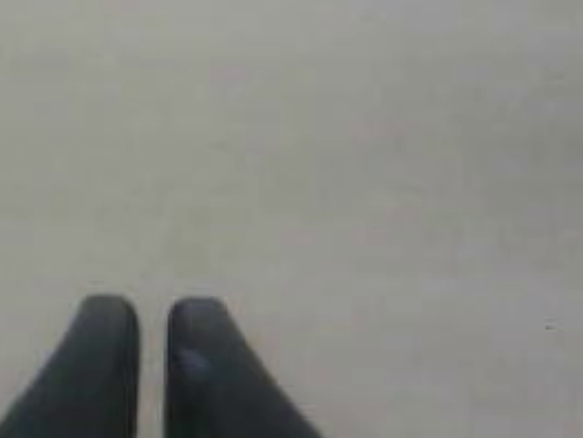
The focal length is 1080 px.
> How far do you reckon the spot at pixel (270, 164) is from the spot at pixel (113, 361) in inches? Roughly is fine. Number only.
11
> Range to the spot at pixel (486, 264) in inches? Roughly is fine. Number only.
14
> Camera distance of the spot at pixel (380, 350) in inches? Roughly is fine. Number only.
13
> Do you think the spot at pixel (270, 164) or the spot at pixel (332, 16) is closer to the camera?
spot at pixel (270, 164)
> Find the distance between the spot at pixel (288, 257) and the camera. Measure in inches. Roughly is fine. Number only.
14
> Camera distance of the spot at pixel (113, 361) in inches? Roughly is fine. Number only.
4
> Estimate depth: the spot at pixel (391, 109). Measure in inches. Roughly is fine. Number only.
16
